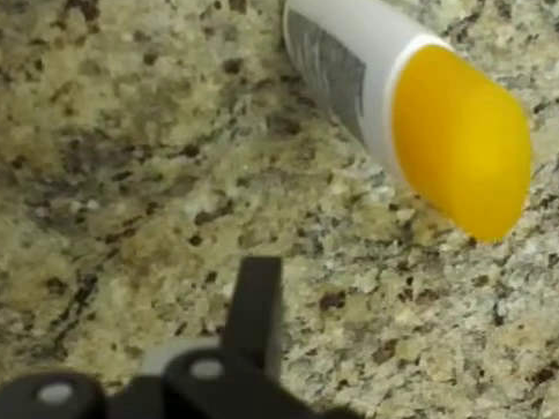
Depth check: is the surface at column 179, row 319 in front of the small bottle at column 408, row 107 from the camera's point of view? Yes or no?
no

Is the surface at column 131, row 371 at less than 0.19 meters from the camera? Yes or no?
no

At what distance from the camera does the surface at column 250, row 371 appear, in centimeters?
~11.7 centimeters

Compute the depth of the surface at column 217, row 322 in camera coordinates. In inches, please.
~12.4 inches

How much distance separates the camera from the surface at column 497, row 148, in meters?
~0.171 meters

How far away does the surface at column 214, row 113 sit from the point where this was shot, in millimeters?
~278 millimeters

